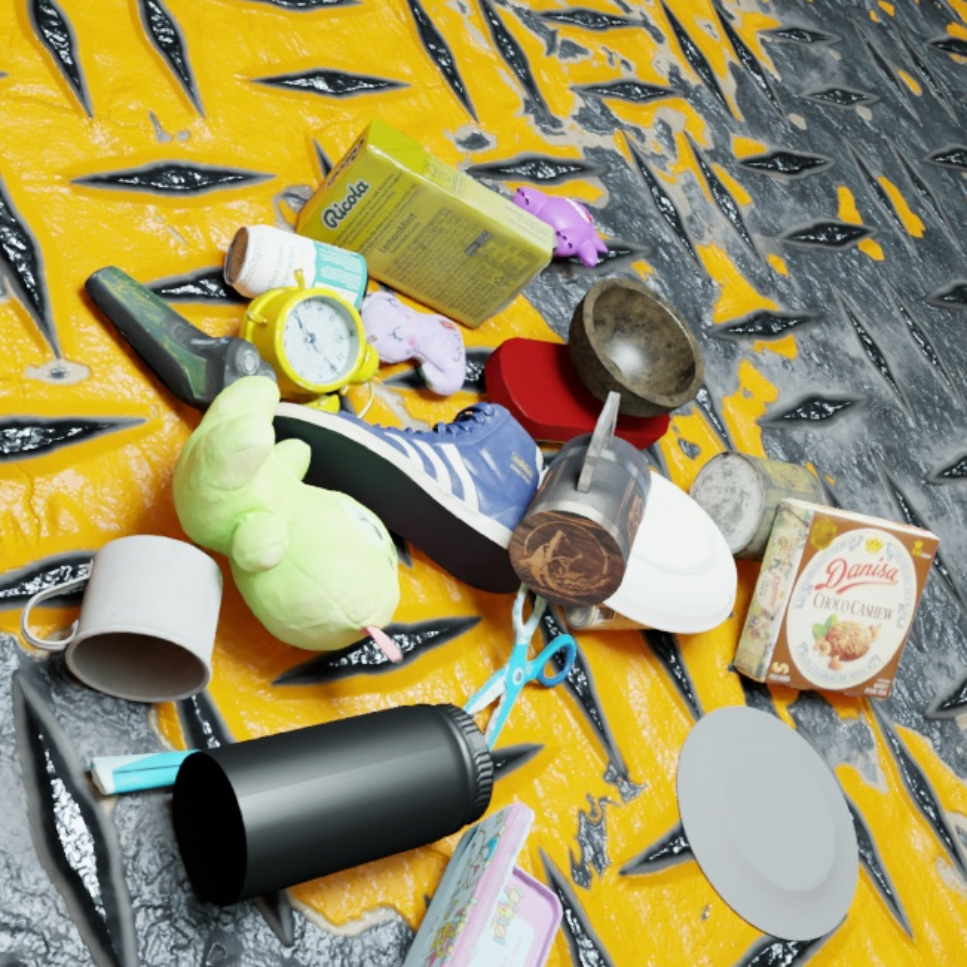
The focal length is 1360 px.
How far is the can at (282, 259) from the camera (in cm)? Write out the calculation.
Edge pixels: (225, 259), (368, 272)
True span parallel to the image plane ~ 10.8 cm
Apparent span = sqrt((368 - 225)**2 + (272 - 259)**2) = 144 px
Distance = focal length * true span / apparent span = 1360 * 10.8 / 144 = 102.0 cm
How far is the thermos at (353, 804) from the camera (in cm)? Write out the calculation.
Edge pixels: (176, 840), (488, 747)
True span parallel to the image plane ~ 19.6 cm
Apparent span = sqrt((488 - 176)**2 + (840 - 747)**2) = 326 px
Distance = focal length * true span / apparent span = 1360 * 19.6 / 326 = 81.8 cm
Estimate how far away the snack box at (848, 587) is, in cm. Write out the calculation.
Edge pixels: (856, 512), (804, 689)
True span parallel to the image plane ~ 15.0 cm
Apparent span = sqrt((856 - 804)**2 + (689 - 512)**2) = 184 px
Distance = focal length * true span / apparent span = 1360 * 15.0 / 184 = 110.9 cm
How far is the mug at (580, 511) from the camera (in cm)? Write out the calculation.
Edge pixels: (619, 394), (517, 576)
True span parallel to the image plane ~ 14.5 cm
Apparent span = sqrt((619 - 517)**2 + (576 - 394)**2) = 209 px
Distance = focal length * true span / apparent span = 1360 * 14.5 / 209 = 94.4 cm
